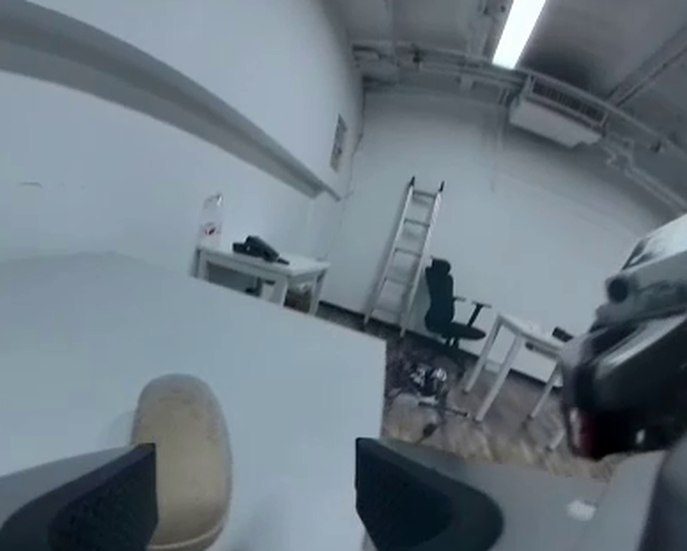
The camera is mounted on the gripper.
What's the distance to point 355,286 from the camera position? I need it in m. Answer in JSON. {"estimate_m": 2.56}
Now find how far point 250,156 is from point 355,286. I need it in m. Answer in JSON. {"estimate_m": 1.63}
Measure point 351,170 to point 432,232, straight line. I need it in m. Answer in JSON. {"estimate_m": 0.89}
